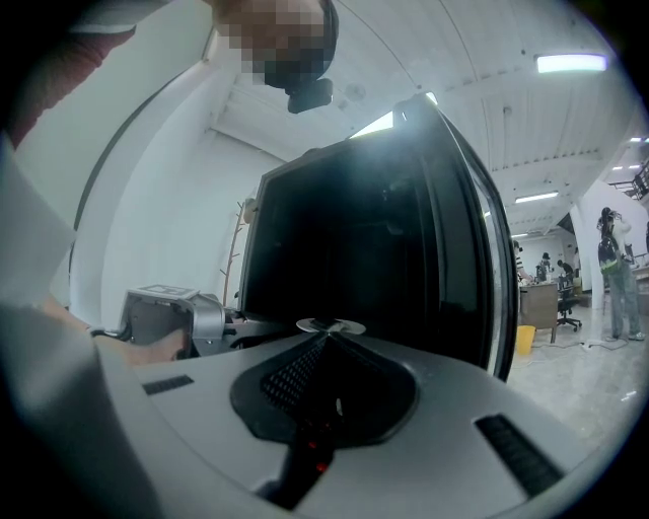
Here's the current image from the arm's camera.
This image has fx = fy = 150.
Q: Can you tell me which is farther away, pixel (354, 145) or pixel (464, 196)?
A: pixel (354, 145)
Q: Which is nearer to the camera, would you say: pixel (262, 227) or pixel (358, 168)?
A: pixel (358, 168)
Q: Taking depth into account, what's the distance between pixel (237, 186) and pixel (262, 227)? Report lengths in cm.
A: ~194 centimetres
Q: Can you tell how far pixel (210, 263) is from the camera? Report lengths in cm.
A: ~146 centimetres
